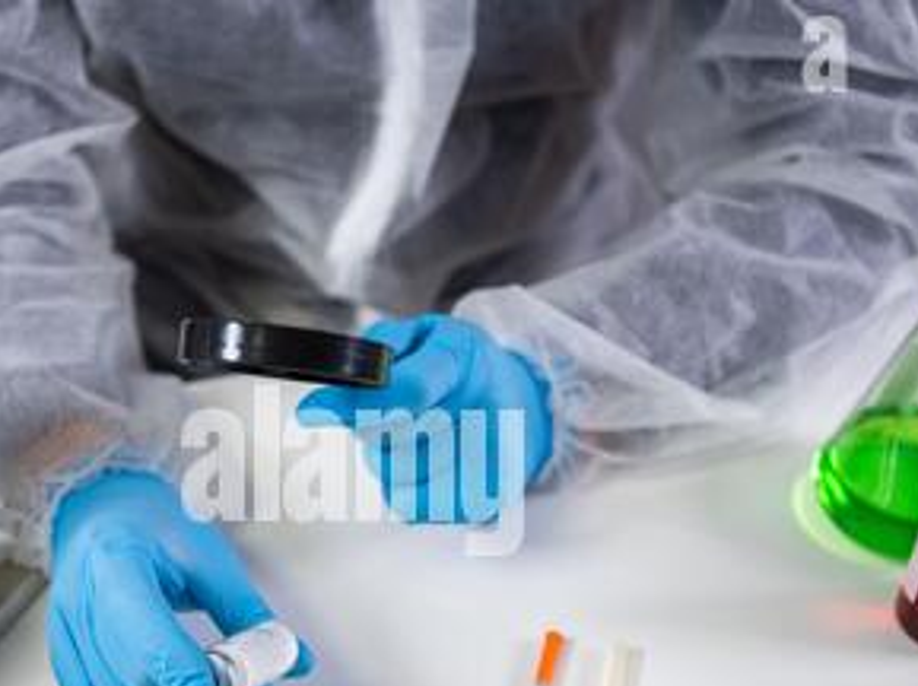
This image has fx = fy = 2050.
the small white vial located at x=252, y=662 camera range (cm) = 83.0
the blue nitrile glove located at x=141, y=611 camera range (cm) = 83.2
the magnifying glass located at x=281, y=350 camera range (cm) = 80.4
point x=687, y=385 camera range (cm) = 95.9
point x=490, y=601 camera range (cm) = 92.4
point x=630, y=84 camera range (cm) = 103.2
